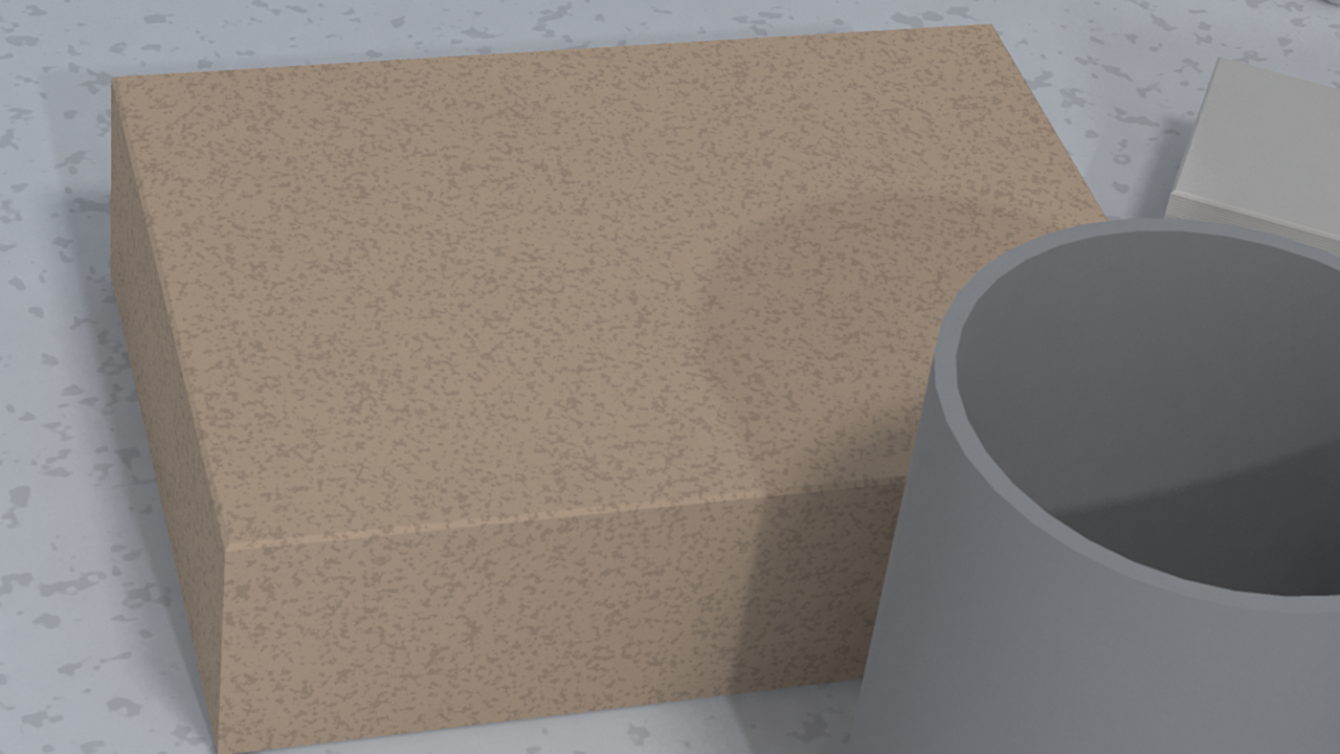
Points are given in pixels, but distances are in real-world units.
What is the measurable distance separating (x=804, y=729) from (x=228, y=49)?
21.0 centimetres

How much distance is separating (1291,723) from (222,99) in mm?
234

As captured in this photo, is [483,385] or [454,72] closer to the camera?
[483,385]

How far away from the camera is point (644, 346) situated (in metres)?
0.53

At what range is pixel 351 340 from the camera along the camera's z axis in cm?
52.0

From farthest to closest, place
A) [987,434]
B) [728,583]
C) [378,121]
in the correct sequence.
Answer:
1. [378,121]
2. [728,583]
3. [987,434]

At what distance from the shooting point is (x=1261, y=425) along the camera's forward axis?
488 mm

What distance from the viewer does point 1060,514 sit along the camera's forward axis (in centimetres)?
50.3

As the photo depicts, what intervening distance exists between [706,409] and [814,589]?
3.4 cm

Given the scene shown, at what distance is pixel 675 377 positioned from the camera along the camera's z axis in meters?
0.52

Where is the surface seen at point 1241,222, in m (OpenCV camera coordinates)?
(0.108, -0.029, 0.612)

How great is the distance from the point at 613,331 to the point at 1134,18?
0.22 metres

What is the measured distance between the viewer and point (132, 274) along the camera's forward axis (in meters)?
0.56

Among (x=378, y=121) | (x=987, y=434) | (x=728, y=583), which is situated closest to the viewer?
(x=987, y=434)

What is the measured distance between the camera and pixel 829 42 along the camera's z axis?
60.2 centimetres

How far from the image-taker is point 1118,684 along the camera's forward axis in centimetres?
42.2

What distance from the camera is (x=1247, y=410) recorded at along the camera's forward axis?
0.49 m

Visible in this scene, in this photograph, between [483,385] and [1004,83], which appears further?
[1004,83]

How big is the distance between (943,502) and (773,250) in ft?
0.41

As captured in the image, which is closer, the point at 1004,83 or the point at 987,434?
the point at 987,434

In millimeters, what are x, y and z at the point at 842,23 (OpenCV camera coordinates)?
(37, -76, 691)

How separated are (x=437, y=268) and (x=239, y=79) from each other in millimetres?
61

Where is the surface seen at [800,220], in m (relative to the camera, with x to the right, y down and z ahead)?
(0.023, -0.027, 0.559)
